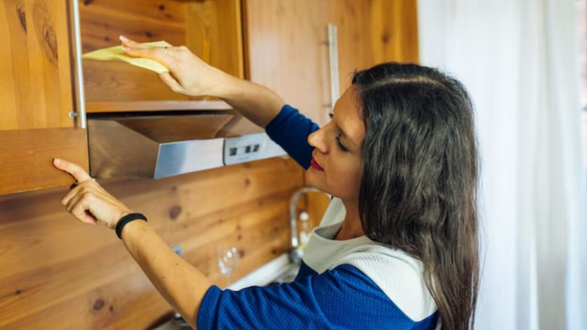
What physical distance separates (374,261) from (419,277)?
0.09 m

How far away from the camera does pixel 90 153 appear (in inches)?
35.4

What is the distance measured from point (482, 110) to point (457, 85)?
0.95 metres

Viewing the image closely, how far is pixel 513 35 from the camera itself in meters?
1.66

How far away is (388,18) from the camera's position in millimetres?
2133

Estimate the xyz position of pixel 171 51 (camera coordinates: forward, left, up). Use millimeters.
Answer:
(939, 237, 220)

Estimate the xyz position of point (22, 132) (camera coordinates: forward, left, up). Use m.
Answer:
(0.76, 0.42, 0.05)

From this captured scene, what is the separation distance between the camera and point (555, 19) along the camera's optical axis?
1.56m

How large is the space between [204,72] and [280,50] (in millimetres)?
528

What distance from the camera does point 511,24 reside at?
1.67 meters

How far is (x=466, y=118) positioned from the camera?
84 centimetres

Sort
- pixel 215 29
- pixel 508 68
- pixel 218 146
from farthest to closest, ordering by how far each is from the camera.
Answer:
1. pixel 508 68
2. pixel 215 29
3. pixel 218 146

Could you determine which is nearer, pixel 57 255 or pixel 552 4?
pixel 57 255

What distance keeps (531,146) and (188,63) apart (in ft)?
4.06

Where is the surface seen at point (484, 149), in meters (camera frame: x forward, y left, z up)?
(1.73, -0.68, 0.06)

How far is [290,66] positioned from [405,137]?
2.79ft

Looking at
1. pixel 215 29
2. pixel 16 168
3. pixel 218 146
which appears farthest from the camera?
pixel 215 29

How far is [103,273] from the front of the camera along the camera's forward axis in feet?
4.27

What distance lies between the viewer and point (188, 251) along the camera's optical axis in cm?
158

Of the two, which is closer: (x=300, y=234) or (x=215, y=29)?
(x=215, y=29)

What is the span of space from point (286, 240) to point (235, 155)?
0.97 metres

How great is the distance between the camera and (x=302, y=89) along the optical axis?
1.65 m

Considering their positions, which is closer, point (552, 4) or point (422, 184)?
point (422, 184)
